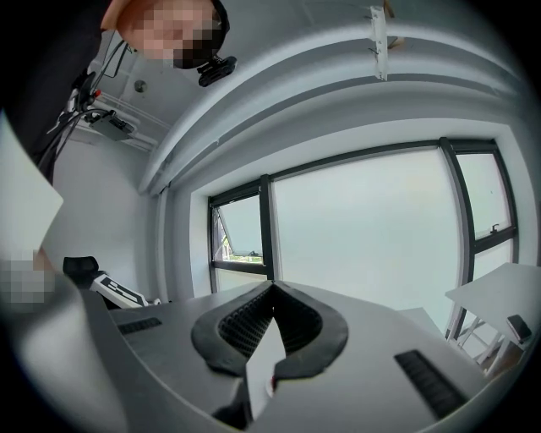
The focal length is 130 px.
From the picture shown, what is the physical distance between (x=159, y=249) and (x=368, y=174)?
250.1 centimetres

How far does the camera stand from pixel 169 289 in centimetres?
145.7

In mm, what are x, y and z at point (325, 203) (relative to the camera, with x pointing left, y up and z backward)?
(-413, 107, -969)

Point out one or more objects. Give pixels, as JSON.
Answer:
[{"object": "window", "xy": [363, 229]}]

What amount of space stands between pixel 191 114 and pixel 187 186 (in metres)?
1.076

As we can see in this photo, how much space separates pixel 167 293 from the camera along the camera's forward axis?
142.0 centimetres

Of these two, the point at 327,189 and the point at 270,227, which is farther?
the point at 270,227

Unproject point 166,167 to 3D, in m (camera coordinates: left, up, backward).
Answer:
(1.219, 0.575, -1.168)

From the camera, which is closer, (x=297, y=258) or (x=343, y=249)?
(x=343, y=249)

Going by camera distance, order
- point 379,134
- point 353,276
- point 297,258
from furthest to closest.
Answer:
point 297,258
point 353,276
point 379,134

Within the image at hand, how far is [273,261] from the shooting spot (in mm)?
1041

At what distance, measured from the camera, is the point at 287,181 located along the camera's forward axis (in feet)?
3.748

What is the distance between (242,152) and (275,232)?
0.750 metres

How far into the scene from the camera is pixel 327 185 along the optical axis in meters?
0.970

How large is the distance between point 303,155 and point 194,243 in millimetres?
1437

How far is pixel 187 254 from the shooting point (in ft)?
4.260

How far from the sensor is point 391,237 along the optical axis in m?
0.707

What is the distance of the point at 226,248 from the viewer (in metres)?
1.643
